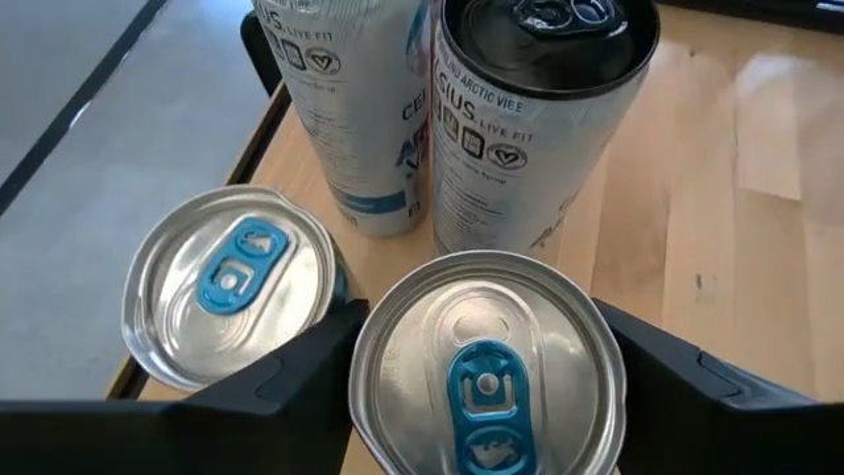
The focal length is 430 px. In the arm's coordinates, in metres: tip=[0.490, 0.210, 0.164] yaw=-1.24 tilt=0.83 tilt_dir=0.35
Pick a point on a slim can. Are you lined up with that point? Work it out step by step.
Slim can: at (488, 383)
Where the gripper would land if lowered vertically: (465, 316)
Gap right in the image: about 0.003 m
Gap up in the image: about -0.019 m
Image right, in the arm's axes = (cos(yaw), sin(yaw)) = (cos(-1.24), sin(-1.24)) = (0.325, -0.946)
Image up, in the arm's axes = (-sin(yaw), cos(yaw)) = (0.946, 0.325)
Move = gap right * image right + gap up * image up = 0.003 * (0.325, -0.946) + (-0.019) * (0.946, 0.325) = (-0.017, -0.009) m
New position = tip + move = (0.490, 0.210) + (-0.017, -0.009) = (0.473, 0.201) m
Length of the move = sqrt((-0.017)^2 + (-0.009)^2) = 0.019 m
Lined up (within 0.02 m)? 0.019 < 0.02, so yes
